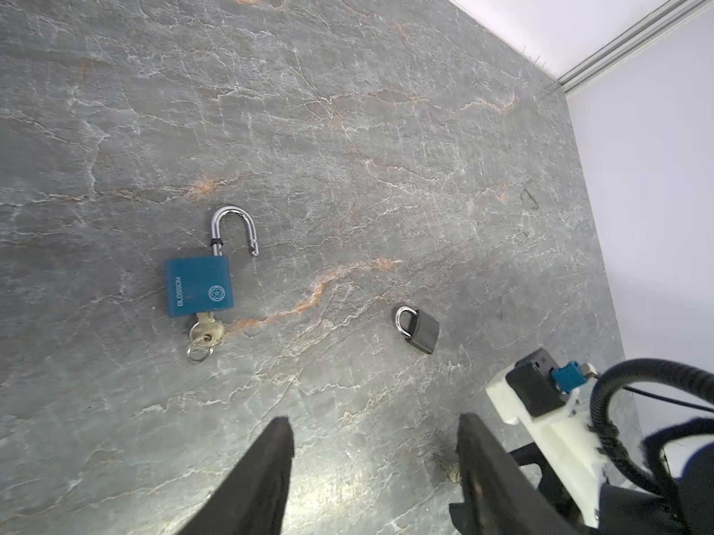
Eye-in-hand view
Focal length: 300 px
Q1. Which is the closer of the two, the spot at pixel (701,312) or the blue padlock near (197,286)?
A1. blue padlock near (197,286)

Q2. Which is the closer of the two, the spot at pixel (677,283) or the spot at pixel (253,459)?
A2. spot at pixel (253,459)

Q3. Which is the closer of the two, the spot at pixel (246,483) or the spot at pixel (350,207)?
A3. spot at pixel (246,483)

Q4. Quick check: how far is the spot at pixel (392,461) from the blue padlock near (197,286)? [inches] Round it.
A4. 8

Q5. How far away does the spot at pixel (392,461) sit from the point where this was shot? [inches] Round it.
A5. 10

Q6. Is the spot at pixel (339,300) nearer than 20 inches to the camera or not? Yes or no?
A6. Yes

Q7. Could you work out the distance between the spot at pixel (350,207) and the spot at pixel (253,459)? [inches] Round it.
A7. 9

